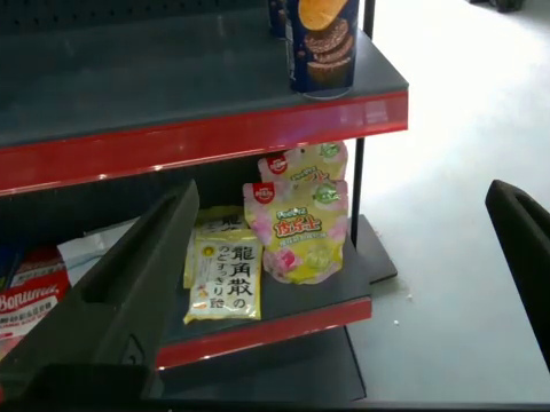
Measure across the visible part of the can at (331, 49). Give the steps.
Real size ≈ 6.1 cm
Endpoints: (288, 49), (355, 49)
Size in pixels = 355 - 288 = 67 px
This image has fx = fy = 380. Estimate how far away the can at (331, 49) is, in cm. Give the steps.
Distance = focal length · real size / size in pixels = 380 · 6.1 / 67 = 34.6 cm
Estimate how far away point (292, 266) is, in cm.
68.1
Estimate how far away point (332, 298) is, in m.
0.694
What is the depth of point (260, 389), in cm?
95.8
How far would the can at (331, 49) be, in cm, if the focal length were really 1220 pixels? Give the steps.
Distance = focal length · real size / size in pixels = 1220 · 6.1 / 67 = 111.1 cm
